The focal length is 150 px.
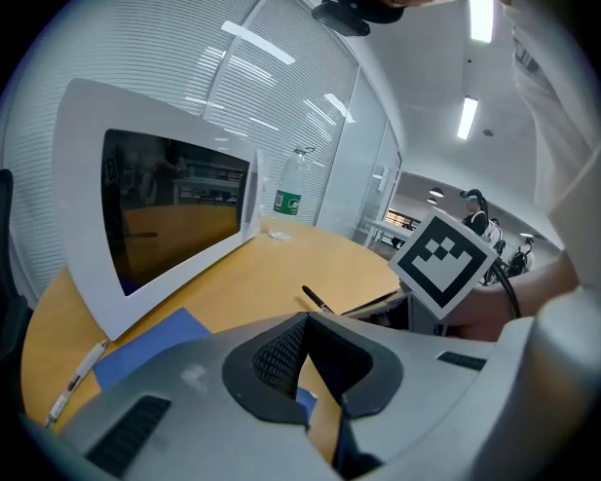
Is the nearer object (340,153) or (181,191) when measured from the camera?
(181,191)

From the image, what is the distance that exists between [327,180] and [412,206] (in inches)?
149.67

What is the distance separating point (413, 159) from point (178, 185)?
4664 mm

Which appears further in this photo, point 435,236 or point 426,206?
point 426,206

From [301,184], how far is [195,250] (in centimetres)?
36.6

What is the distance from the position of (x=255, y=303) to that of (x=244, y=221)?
0.20 meters

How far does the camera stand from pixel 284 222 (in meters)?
0.49

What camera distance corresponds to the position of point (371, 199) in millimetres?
2415

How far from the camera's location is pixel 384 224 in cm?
180.6

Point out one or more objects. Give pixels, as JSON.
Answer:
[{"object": "blue notebook", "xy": [146, 342]}]

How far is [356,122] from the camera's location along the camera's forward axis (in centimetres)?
125.1

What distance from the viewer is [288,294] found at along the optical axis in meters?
0.26

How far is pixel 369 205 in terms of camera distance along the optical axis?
2473mm

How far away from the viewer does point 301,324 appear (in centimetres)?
9.3

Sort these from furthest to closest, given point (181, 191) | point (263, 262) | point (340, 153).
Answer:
1. point (340, 153)
2. point (263, 262)
3. point (181, 191)

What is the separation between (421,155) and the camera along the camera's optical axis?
280.1 centimetres

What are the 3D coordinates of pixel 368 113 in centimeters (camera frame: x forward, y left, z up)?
(134.1, -80.9, 153.2)

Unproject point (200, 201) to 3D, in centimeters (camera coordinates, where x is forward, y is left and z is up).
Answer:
(19.3, 15.0, 5.9)
